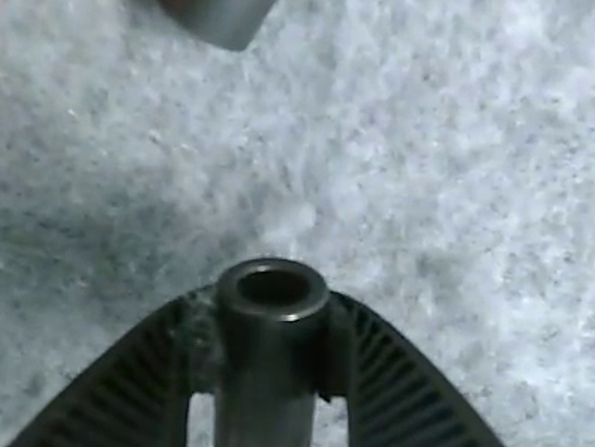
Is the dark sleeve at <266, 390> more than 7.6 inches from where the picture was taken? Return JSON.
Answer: {"answer": false}
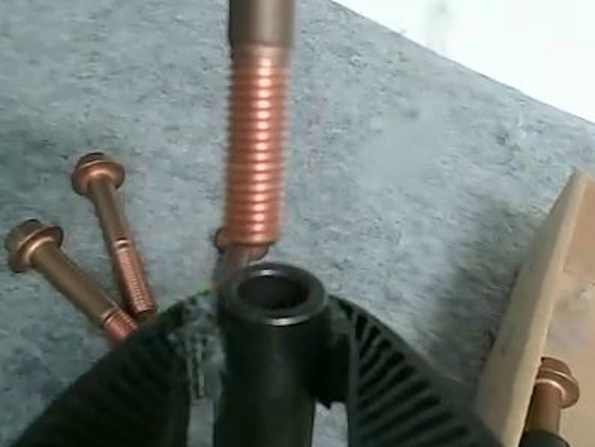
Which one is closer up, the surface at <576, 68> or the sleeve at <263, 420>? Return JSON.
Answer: {"answer": "sleeve at <263, 420>"}
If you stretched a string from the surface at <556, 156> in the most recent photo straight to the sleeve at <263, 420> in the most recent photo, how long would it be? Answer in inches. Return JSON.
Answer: {"answer_in": 13.8}
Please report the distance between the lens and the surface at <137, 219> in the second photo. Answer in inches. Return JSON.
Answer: {"answer_in": 11.0}
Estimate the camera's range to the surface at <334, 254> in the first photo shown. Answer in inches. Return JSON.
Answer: {"answer_in": 5.8}
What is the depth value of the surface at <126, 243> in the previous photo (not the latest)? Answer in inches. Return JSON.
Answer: {"answer_in": 5.7}
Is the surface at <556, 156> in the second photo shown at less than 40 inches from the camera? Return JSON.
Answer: {"answer": true}
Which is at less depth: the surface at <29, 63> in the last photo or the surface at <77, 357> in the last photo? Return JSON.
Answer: {"answer": "surface at <77, 357> in the last photo"}
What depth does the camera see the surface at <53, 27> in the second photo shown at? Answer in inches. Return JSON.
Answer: {"answer_in": 14.9}
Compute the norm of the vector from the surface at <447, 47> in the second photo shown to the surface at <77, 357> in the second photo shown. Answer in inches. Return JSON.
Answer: {"answer_in": 14.3}
